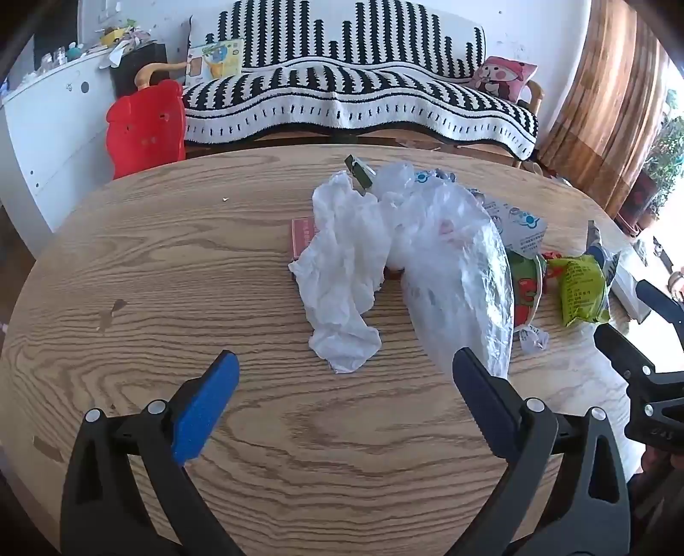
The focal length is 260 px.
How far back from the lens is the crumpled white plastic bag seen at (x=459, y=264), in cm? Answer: 13.1
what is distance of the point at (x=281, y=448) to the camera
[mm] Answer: 134
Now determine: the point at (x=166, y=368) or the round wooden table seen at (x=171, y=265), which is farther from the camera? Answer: round wooden table seen at (x=171, y=265)
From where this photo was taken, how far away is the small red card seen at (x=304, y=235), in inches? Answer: 8.3
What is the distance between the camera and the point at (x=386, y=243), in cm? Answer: 16.4
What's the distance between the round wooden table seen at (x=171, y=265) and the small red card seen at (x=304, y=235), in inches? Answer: 5.3
